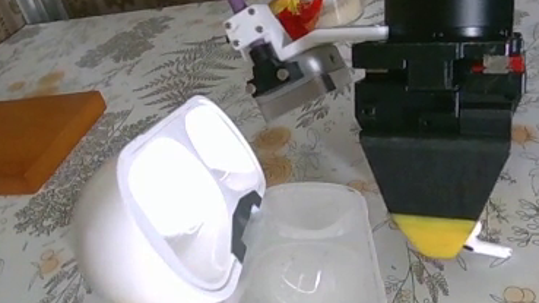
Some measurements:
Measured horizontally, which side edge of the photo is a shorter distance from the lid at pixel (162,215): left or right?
left
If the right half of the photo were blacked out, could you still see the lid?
yes
